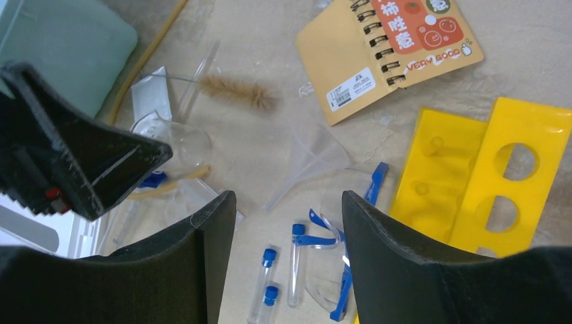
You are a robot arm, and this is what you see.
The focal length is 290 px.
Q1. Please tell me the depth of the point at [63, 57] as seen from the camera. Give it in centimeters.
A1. about 31.1 centimeters

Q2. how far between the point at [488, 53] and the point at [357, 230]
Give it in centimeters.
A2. about 23.2 centimeters

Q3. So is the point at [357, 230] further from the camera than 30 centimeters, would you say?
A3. no

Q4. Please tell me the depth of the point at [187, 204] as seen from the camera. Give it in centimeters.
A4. about 34.1 centimeters

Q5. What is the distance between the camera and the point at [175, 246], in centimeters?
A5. about 7.8 centimeters

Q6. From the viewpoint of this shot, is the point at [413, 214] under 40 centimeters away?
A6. yes

